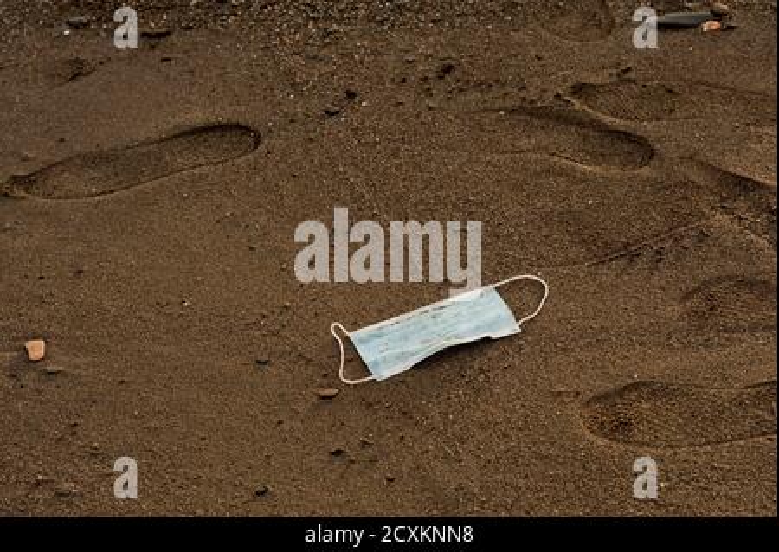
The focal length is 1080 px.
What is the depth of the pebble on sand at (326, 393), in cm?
269.1
